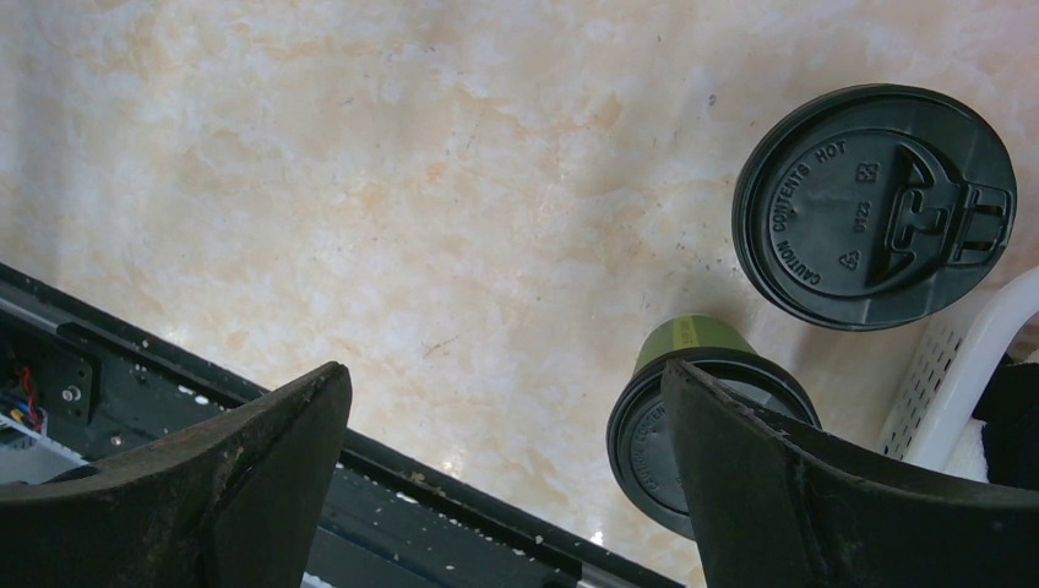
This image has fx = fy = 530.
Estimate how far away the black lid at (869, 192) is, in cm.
18.9
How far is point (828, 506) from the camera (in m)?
0.072
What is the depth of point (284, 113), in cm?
35.2
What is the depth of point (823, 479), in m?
0.073
